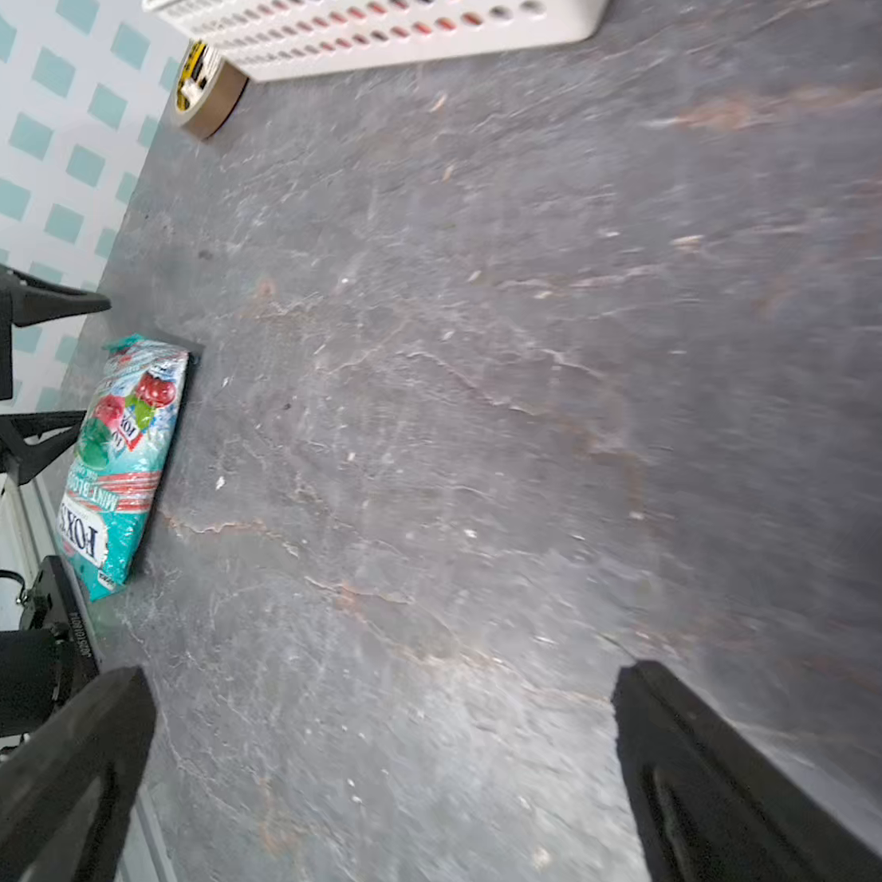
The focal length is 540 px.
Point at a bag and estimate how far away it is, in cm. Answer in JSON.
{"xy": [130, 418], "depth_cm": 36.1}
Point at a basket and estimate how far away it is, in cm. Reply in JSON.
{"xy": [300, 9], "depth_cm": 26.9}
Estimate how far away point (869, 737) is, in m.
0.118
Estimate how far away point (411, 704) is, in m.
0.196
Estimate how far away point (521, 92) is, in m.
0.225
